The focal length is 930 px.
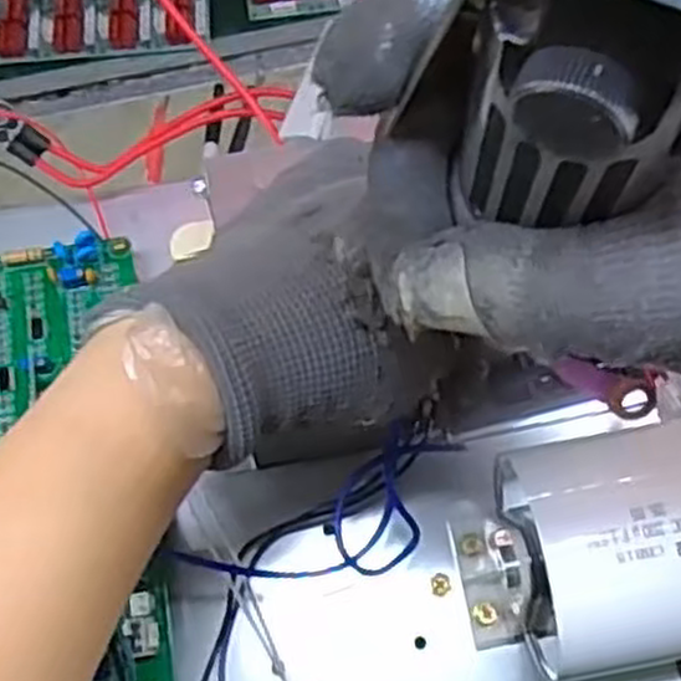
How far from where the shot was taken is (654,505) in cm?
29.8

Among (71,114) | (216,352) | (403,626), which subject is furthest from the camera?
(71,114)

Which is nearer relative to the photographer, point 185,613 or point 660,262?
point 660,262

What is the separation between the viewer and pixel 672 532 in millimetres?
295

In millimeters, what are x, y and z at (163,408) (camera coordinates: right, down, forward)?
(-43, 16, 225)

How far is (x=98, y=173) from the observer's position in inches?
16.29

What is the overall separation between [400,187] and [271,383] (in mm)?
75

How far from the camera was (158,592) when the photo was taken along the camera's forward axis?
0.35 meters

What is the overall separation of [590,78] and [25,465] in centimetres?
17.1

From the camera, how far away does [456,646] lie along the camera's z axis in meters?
0.36

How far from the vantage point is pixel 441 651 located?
363 mm

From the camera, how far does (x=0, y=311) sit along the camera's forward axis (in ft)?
1.28

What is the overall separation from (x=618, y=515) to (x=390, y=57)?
0.18 metres

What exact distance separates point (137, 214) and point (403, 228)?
0.868 feet

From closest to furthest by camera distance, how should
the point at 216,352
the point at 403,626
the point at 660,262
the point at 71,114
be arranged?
the point at 660,262, the point at 216,352, the point at 403,626, the point at 71,114

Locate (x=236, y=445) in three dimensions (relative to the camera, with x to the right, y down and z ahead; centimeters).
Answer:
(-2.7, 2.8, 24.6)

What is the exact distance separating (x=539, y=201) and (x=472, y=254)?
0.02 meters

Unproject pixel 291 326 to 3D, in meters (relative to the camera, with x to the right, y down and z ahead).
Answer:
(-0.013, -0.004, 0.248)

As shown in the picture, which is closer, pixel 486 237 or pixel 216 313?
pixel 486 237

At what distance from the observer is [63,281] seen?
38.9 cm

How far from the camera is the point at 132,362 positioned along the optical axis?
0.22m

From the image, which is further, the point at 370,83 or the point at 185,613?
the point at 185,613

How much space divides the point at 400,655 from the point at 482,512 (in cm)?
6.3
